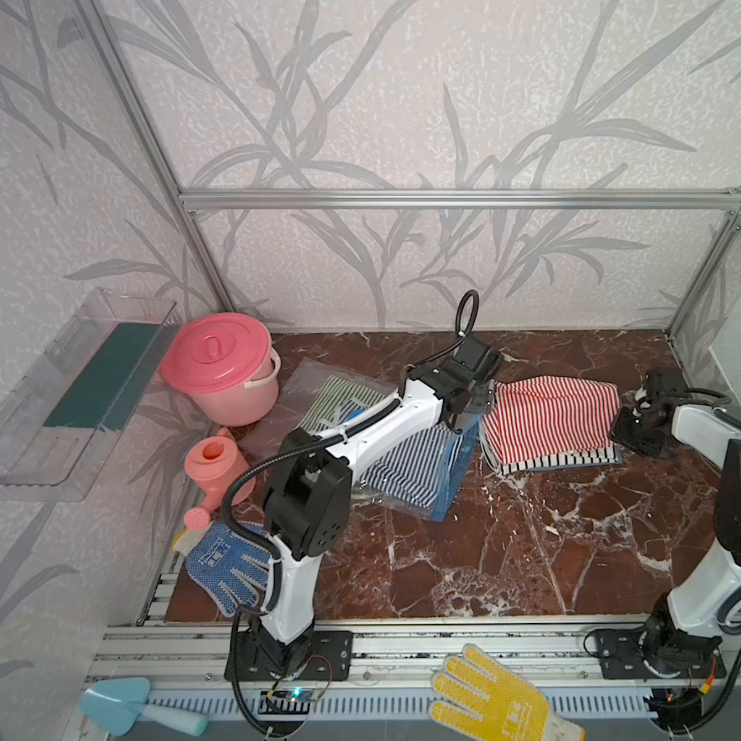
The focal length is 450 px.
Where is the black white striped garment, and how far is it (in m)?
(607, 456), 0.970 m
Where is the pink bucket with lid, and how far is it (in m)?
(228, 367), 0.910 m
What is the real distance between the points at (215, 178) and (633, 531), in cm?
110.1
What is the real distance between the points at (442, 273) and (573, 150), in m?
0.398
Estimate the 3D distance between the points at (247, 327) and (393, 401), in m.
0.541
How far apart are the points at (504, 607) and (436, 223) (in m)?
0.795
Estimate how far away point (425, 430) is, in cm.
62.2
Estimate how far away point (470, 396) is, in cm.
68.4
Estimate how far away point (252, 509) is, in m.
0.919
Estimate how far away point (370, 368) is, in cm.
115.4
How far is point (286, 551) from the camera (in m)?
0.542
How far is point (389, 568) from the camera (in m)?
0.845
